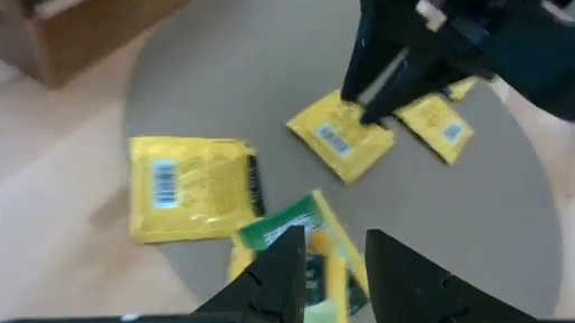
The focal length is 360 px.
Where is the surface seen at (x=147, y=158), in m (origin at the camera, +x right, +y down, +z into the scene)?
(-0.081, -0.001, 0.213)

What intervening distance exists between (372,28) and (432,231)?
0.149 meters

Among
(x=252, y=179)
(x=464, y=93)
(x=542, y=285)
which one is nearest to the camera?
(x=252, y=179)

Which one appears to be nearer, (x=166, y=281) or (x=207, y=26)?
(x=166, y=281)

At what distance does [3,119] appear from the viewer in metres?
0.209

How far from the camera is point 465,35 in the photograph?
0.170m

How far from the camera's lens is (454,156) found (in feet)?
0.996

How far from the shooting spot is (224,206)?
8.36 inches

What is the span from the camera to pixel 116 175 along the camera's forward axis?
0.211 meters

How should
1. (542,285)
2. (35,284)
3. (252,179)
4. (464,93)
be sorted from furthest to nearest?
(464,93) > (542,285) > (252,179) > (35,284)

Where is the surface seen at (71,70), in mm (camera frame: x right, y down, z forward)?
(-136, -57, 238)

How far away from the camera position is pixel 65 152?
0.209 meters

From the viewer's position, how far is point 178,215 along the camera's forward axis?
7.96 inches

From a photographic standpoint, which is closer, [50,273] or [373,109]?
[50,273]

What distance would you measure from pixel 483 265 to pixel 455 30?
0.175 meters

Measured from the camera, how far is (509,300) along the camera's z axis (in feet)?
0.809

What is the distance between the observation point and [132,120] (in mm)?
233

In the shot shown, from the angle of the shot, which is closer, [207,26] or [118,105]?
[118,105]

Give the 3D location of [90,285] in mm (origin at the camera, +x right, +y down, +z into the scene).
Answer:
(-96, 61, 177)

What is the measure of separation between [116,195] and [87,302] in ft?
0.189

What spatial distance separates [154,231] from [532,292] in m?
0.271

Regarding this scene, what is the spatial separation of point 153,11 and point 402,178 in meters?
0.228

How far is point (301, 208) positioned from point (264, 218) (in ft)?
0.084
